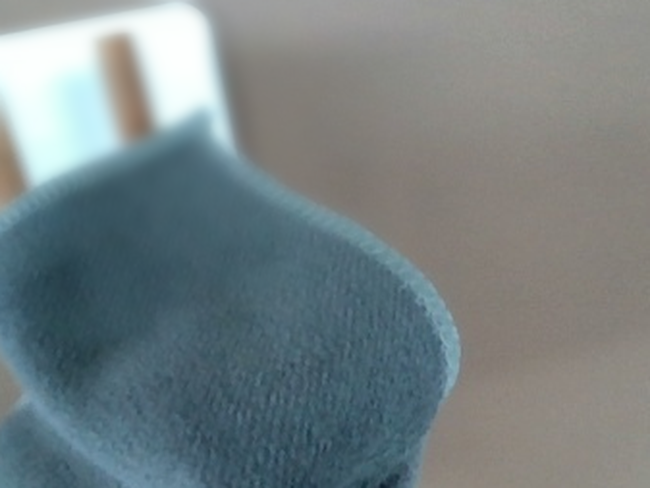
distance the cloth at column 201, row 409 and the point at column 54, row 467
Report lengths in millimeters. 43 millimetres
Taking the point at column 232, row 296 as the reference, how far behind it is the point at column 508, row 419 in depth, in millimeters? 279 millimetres
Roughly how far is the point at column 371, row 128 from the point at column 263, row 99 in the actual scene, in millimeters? 53 millimetres
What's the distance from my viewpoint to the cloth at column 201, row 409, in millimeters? 145 millimetres
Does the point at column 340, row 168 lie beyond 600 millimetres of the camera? No
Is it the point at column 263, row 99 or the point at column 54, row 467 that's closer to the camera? The point at column 54, row 467
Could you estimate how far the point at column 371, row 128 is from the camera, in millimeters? 365 millimetres
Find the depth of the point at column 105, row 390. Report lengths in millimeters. 151 millimetres
